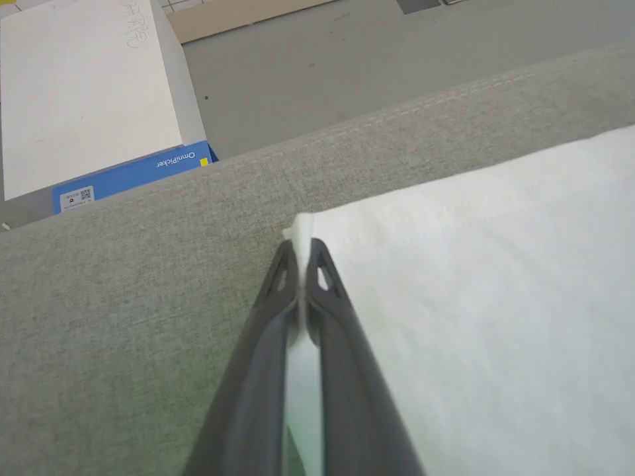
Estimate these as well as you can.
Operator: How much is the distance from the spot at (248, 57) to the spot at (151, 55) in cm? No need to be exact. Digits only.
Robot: 22
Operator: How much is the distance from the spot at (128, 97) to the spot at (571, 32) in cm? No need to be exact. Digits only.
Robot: 74
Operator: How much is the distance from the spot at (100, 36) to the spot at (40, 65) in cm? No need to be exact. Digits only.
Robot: 9
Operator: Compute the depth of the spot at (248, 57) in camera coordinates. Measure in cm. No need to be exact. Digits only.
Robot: 56
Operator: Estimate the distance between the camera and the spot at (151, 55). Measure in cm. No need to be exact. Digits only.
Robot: 39
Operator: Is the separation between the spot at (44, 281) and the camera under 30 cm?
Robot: yes
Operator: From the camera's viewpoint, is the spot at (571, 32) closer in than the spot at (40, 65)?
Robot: no
